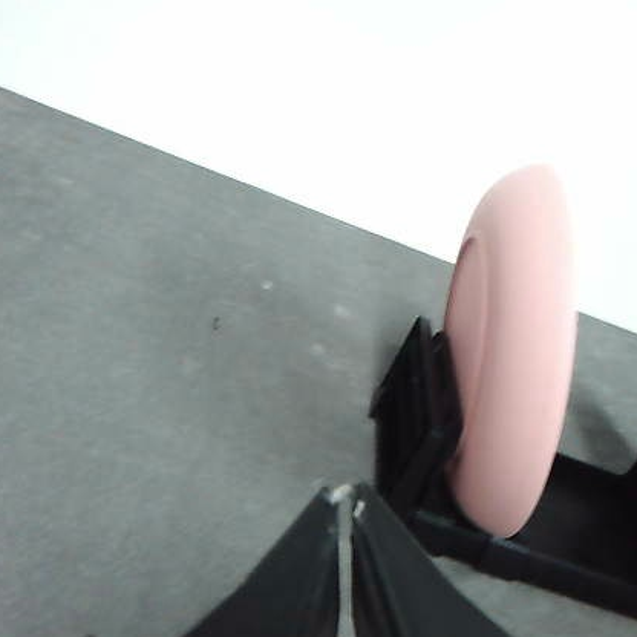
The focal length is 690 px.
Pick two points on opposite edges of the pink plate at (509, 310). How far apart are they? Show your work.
Actual span ≈ 17.6 cm
Edges: (510, 175), (510, 535)
Span in pixels = 535 - 175 = 360 px
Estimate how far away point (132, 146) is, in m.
0.686
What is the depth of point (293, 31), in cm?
66.1
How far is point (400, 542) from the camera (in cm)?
9.9
